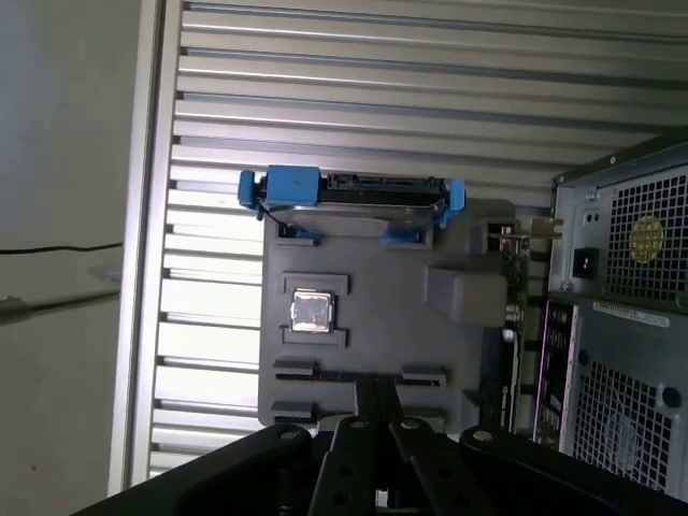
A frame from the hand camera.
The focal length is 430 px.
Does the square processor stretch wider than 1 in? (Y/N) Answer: Y.
